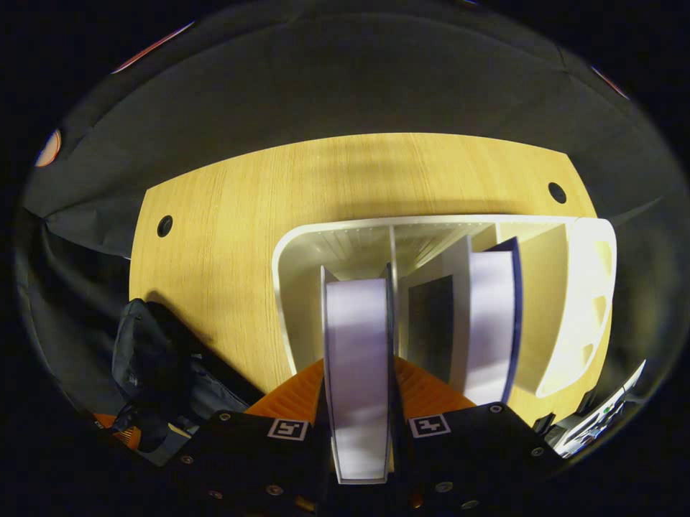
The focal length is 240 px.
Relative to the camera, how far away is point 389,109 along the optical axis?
0.303m

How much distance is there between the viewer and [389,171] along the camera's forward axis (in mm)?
379

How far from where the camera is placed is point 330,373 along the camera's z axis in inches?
4.65

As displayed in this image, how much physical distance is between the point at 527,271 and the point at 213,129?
531 millimetres

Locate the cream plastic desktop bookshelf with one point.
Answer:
(591, 287)

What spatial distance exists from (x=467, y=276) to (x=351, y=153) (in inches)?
15.02

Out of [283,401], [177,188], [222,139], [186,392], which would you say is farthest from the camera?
[177,188]

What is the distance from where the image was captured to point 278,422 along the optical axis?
2.60 inches

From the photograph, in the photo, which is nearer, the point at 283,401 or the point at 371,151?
the point at 283,401

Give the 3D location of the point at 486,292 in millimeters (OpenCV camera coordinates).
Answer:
(68, 18, 94)

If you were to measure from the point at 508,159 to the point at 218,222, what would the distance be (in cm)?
62.5

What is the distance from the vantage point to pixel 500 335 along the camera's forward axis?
88 mm

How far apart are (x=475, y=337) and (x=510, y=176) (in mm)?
443

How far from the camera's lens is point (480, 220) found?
0.145 metres

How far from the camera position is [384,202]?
37.1cm

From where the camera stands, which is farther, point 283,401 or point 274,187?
point 274,187

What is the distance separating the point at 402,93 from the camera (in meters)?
0.253

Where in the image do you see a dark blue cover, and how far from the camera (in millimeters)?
(492, 323), 90 millimeters

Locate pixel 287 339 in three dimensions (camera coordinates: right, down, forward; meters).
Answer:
(-0.049, 0.078, 0.181)
